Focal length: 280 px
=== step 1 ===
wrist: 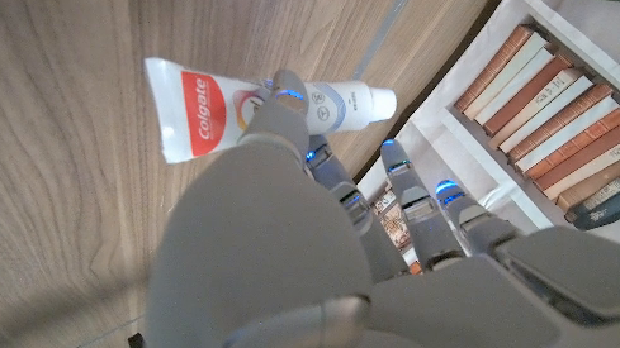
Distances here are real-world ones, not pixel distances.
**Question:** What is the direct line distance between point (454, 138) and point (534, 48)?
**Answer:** 5.8 inches

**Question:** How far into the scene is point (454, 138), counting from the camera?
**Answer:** 18.5 inches

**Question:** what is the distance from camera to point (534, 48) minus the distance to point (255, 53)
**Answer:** 5.0 inches

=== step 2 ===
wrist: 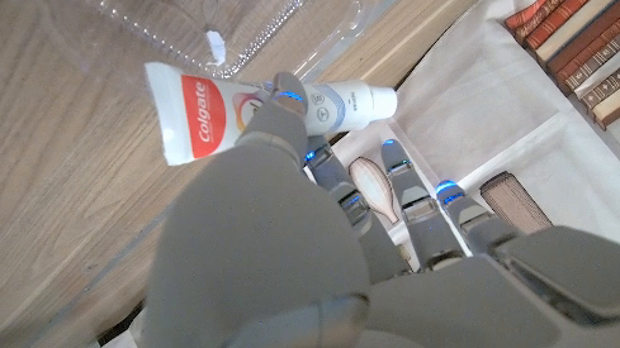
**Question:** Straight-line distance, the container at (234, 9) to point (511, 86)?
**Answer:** 14.6 inches

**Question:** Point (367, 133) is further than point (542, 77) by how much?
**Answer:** 5.3 inches

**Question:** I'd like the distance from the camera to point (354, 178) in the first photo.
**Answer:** 25.8 inches

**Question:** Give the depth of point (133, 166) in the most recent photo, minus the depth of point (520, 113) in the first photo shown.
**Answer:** -4.7 inches

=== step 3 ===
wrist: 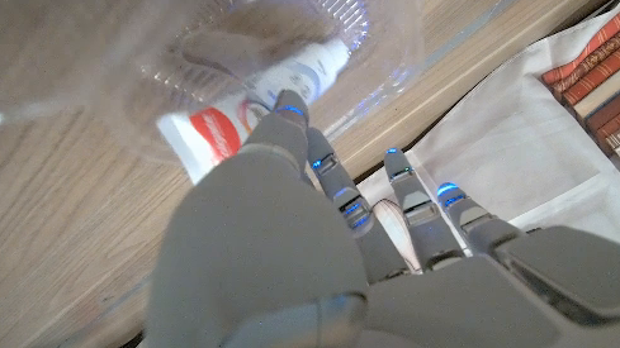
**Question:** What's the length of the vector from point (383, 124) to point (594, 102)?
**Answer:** 11.6 inches

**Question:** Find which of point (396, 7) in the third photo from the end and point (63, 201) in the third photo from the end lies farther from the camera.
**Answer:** point (396, 7) in the third photo from the end

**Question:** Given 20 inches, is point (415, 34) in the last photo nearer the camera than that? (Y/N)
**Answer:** Y

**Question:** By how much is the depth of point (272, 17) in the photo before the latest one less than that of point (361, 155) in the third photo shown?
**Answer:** 7.5 inches

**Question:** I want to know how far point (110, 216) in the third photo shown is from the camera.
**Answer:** 9.2 inches

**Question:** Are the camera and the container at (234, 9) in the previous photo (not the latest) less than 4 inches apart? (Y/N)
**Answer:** N

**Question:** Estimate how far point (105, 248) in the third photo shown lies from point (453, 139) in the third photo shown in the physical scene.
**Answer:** 18.3 inches

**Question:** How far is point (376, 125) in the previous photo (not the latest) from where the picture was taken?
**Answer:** 19.7 inches

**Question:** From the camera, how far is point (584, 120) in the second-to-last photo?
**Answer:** 13.9 inches

